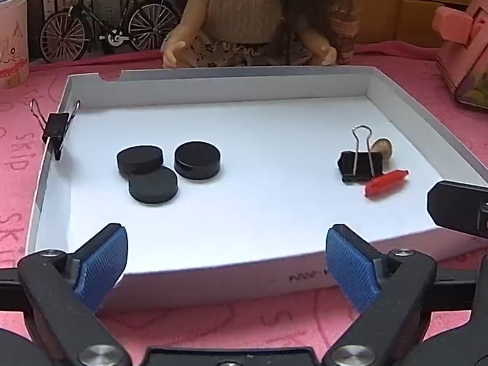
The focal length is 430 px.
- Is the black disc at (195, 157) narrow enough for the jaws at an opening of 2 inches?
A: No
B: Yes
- B: Yes
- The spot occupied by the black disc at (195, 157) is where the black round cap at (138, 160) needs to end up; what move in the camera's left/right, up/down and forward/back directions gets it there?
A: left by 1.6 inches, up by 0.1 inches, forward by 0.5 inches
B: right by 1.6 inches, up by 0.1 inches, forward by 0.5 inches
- B: right by 1.6 inches, up by 0.1 inches, forward by 0.5 inches
